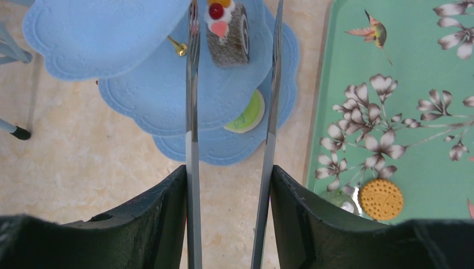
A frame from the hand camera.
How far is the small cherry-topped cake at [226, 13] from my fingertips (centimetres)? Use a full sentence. The distance separating the small cherry-topped cake at [226, 13] from the fingertips is 15.6 centimetres.
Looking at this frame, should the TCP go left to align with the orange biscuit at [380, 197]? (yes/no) No
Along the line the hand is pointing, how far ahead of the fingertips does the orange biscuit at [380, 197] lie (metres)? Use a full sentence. Looking down the gripper's axis, the fingertips are behind the orange biscuit at [380, 197] by 0.049 metres.
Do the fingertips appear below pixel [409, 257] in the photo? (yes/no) No.
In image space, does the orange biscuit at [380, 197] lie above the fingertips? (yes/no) No.
